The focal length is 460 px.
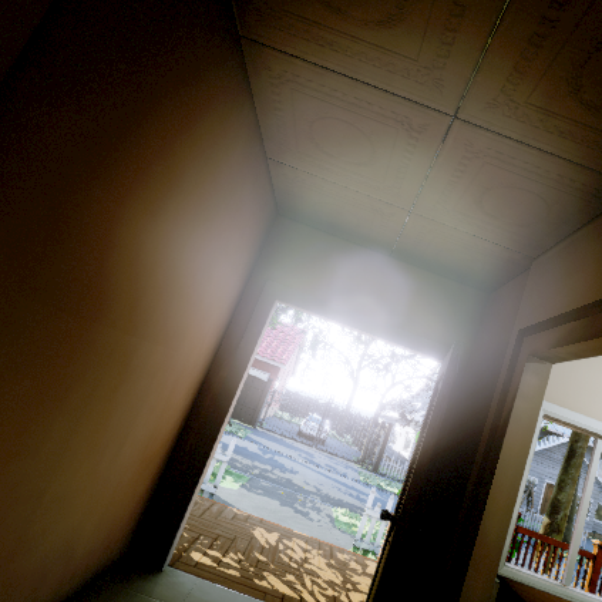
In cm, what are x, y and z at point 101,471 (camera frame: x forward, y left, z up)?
(238, 96, -85)

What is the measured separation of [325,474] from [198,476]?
50.1 feet

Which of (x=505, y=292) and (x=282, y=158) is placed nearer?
(x=282, y=158)

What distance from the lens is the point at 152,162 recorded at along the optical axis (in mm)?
1789

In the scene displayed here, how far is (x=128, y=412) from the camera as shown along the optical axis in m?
2.43

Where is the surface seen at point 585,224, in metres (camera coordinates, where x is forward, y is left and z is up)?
(2.21, -1.49, 0.40)

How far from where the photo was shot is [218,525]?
465 centimetres

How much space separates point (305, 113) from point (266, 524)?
14.8ft

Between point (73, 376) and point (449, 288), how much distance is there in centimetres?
283

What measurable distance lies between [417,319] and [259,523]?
10.3 feet

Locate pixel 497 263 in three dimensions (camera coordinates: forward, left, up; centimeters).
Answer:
(309, -140, 26)

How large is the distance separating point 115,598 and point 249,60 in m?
3.06

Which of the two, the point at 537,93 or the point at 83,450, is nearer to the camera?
the point at 537,93

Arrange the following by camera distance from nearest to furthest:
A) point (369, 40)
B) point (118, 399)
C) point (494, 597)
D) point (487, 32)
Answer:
point (487, 32), point (369, 40), point (118, 399), point (494, 597)

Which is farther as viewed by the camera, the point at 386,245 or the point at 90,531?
the point at 386,245

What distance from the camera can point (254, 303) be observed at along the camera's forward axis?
147 inches

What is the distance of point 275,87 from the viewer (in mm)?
2288

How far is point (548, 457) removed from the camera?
28988 mm

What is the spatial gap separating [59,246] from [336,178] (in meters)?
1.82

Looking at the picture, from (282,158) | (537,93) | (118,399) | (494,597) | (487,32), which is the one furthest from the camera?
(494,597)

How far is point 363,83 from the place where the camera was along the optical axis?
1983 millimetres

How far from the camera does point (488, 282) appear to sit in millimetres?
3462

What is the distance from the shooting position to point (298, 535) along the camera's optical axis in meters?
5.17
